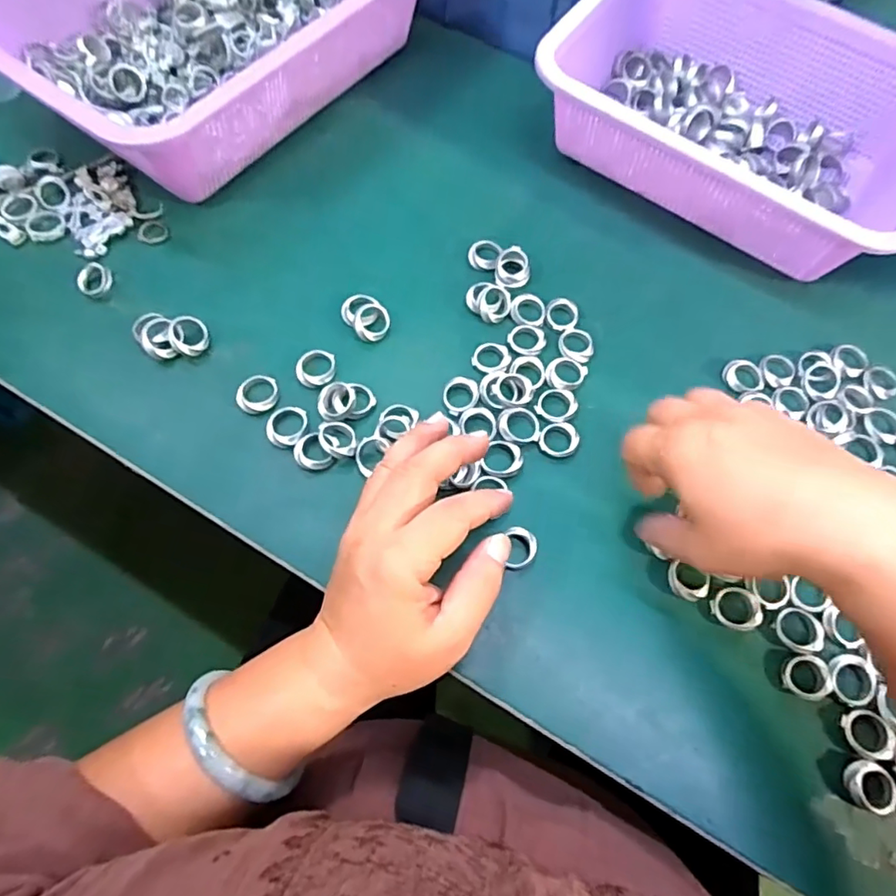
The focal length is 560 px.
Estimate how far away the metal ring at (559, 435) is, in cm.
34.0
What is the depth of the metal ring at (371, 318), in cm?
36.5
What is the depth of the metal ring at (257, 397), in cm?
34.4
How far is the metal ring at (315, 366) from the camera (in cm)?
35.2
